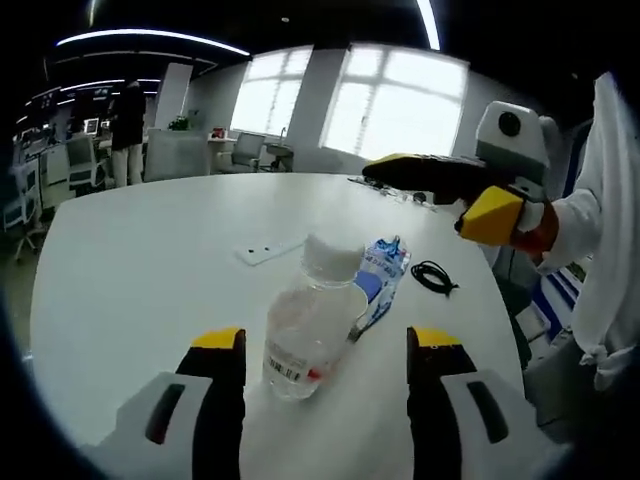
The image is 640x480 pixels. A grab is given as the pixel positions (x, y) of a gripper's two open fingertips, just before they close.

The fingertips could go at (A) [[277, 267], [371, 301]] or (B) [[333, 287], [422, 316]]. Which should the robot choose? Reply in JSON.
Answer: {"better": "A", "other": "finger_hits_object"}

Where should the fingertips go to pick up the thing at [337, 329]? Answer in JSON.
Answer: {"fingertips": [[269, 269], [376, 299]]}

